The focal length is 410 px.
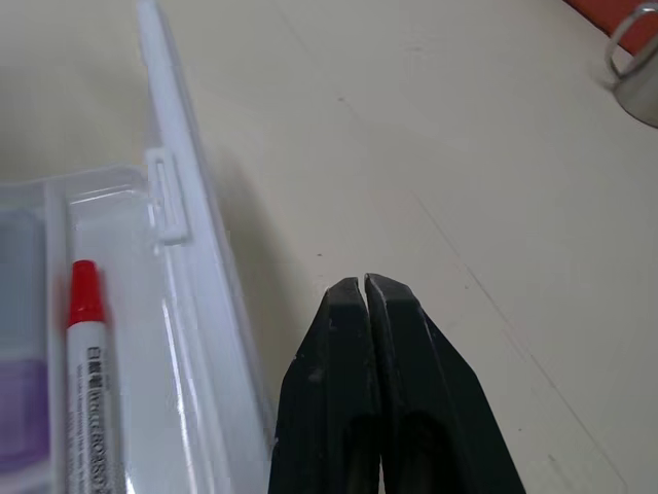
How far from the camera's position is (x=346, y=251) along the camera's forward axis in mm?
218

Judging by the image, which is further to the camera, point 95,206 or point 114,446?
point 95,206

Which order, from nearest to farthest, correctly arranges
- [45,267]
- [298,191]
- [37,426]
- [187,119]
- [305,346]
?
[305,346] < [187,119] < [37,426] < [45,267] < [298,191]

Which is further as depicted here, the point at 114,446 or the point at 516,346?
the point at 516,346

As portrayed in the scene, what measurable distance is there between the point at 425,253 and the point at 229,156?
5.01 inches

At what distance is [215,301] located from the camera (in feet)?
0.314

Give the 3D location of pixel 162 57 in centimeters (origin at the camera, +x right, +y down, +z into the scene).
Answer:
(-5.0, -6.0, 12.5)

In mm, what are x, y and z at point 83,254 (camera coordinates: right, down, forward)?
(-116, 3, 194)

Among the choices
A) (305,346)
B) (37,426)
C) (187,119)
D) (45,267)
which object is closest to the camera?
(305,346)

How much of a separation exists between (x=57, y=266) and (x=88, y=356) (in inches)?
2.06

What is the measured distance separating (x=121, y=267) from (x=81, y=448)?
7.9cm

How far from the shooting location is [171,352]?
17.3 cm

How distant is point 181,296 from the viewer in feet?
0.605

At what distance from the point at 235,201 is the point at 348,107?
0.368ft

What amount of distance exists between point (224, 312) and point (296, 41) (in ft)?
0.927

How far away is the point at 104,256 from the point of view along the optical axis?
19.4 cm

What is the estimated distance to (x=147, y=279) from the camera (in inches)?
7.44

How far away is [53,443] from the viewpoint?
14.6cm

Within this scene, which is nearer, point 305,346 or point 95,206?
point 305,346

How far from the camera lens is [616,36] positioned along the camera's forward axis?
0.304 m

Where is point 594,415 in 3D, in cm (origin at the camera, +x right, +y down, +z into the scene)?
(13.1, 8.0, 19.2)

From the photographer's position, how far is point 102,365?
0.531 feet
